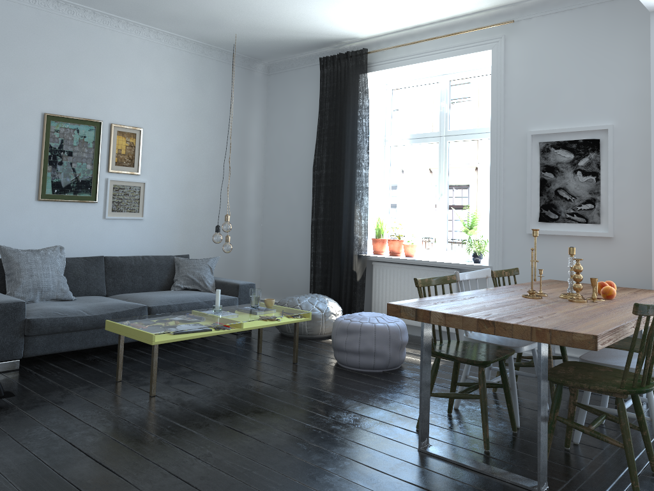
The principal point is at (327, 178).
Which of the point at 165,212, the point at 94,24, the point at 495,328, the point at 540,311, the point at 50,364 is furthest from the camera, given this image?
the point at 165,212

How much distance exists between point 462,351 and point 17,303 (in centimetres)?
305

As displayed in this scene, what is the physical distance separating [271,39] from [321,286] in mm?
2790

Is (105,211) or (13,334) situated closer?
(13,334)

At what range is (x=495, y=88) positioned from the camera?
5.15m

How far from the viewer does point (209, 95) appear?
6.64 metres

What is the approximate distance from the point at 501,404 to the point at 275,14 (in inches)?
154

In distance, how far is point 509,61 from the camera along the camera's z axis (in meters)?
5.11

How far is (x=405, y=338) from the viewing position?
4380mm

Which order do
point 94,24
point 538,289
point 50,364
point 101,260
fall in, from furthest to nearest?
point 94,24 > point 101,260 > point 50,364 > point 538,289

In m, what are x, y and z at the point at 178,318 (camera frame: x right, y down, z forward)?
(-2.76, 2.59, 10.44)

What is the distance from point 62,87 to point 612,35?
4906 mm

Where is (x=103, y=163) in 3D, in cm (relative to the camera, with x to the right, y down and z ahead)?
(-225, -14, 565)

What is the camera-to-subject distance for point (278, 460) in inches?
104

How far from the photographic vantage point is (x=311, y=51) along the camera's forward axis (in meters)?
6.63

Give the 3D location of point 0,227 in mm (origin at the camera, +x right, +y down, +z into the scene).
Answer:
(-2864, 429, 4941)

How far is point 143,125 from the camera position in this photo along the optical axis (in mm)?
5984

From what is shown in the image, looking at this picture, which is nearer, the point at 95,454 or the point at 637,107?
the point at 95,454

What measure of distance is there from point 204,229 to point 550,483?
188 inches

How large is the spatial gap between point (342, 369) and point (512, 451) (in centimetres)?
168

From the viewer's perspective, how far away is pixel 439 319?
2.68 meters

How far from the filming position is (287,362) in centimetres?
443

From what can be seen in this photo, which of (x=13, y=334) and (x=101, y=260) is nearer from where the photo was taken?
(x=13, y=334)
